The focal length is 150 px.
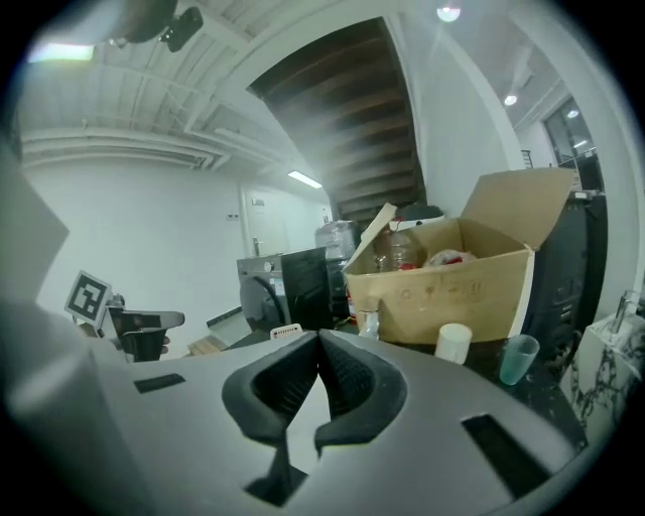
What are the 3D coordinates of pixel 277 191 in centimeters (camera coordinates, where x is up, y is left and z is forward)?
(137.1, 90.4, 312.5)

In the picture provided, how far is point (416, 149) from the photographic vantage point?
1319 millimetres

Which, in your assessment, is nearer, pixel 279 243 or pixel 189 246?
pixel 189 246

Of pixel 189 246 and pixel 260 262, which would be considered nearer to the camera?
pixel 260 262

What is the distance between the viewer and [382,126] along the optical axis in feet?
3.956

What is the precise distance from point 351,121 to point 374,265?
4.895 feet

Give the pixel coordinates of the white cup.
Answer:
(453,342)

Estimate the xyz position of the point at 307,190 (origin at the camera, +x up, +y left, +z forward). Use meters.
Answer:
(1.818, 0.320, 4.140)

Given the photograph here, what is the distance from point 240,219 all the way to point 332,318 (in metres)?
2.077

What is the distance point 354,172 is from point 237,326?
251.2 centimetres

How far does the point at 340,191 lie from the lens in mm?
2189

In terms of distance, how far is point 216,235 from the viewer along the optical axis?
194.1 centimetres

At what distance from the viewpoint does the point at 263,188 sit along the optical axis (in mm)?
2782

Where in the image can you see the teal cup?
(517, 361)

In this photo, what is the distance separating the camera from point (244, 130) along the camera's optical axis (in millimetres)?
1497

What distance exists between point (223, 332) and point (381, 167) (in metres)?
2.838

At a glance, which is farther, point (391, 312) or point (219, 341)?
point (219, 341)

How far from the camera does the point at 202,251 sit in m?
1.743

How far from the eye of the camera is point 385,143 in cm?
141.3
